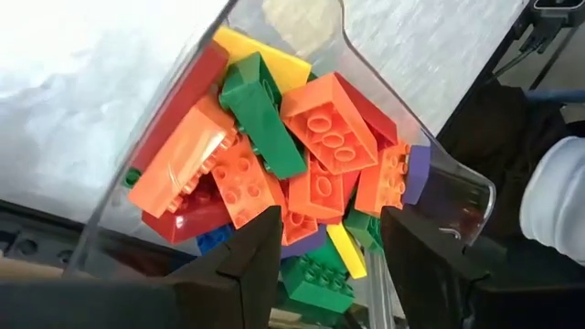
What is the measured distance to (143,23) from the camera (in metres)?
0.179

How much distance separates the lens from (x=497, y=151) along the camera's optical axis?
2.245ft

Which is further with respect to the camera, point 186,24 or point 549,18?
point 549,18

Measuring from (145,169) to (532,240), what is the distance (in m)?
0.870

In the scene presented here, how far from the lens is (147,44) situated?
18.4 centimetres

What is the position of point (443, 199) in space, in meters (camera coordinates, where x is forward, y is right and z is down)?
(0.262, 0.132, 0.029)

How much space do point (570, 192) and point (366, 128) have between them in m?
0.684

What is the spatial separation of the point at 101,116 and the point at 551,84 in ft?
8.516

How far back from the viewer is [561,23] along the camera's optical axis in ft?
1.052

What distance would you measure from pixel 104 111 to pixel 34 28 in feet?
0.172

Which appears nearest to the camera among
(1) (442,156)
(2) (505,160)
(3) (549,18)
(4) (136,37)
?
(4) (136,37)

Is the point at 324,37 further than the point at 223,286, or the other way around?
the point at 324,37

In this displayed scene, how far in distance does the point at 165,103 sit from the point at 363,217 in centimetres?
17.0

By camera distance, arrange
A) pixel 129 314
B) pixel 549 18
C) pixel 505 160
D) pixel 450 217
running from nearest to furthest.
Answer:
pixel 129 314
pixel 450 217
pixel 549 18
pixel 505 160

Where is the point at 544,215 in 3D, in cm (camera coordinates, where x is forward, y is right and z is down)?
(64.0, 54.6, 10.6)

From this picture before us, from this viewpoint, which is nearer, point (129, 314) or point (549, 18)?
point (129, 314)

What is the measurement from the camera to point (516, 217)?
27.26 inches

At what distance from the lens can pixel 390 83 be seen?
0.942ft

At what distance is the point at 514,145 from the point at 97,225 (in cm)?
81.8

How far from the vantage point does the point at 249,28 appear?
20.8 centimetres

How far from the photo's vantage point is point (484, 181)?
0.234 m

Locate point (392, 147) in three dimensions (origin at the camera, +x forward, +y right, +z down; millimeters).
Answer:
(225, 74, -15)

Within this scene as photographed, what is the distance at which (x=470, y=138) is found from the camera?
2.071 feet
